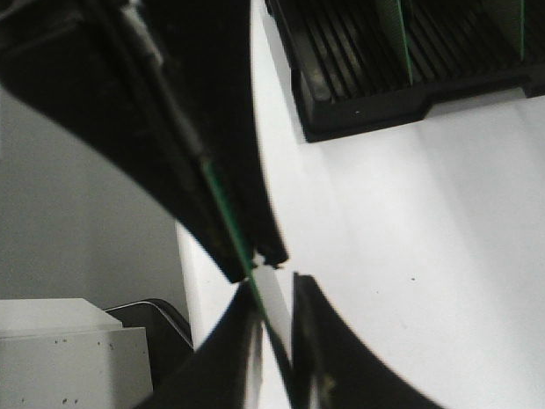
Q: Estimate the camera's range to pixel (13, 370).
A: around 54.7 centimeters
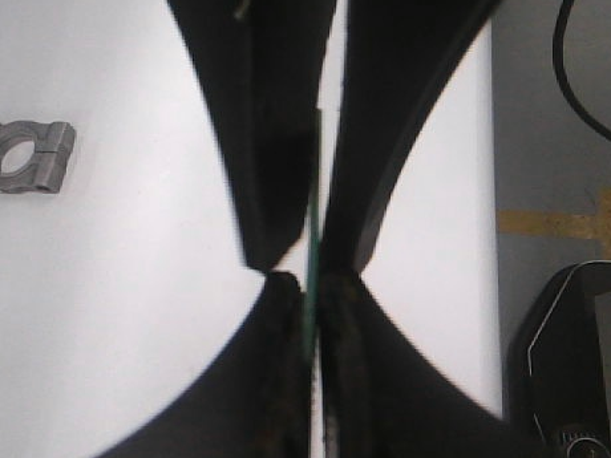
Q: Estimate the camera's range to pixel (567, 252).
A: around 108.3 centimeters
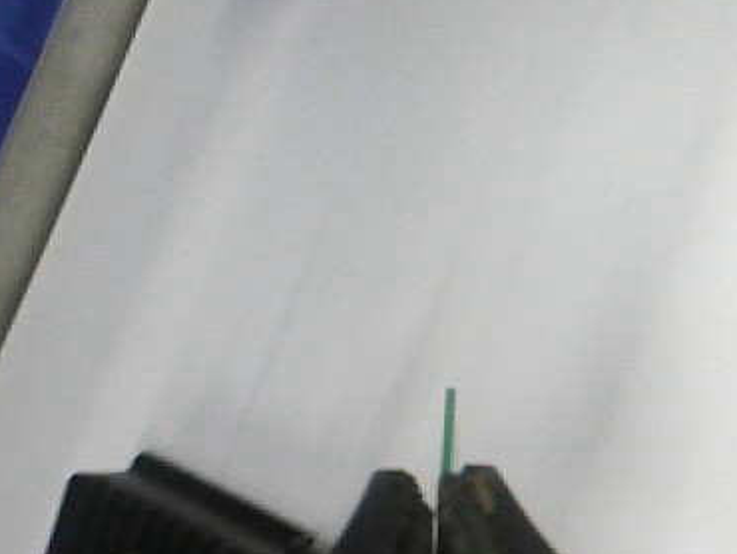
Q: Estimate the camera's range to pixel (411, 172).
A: around 36.3 centimeters
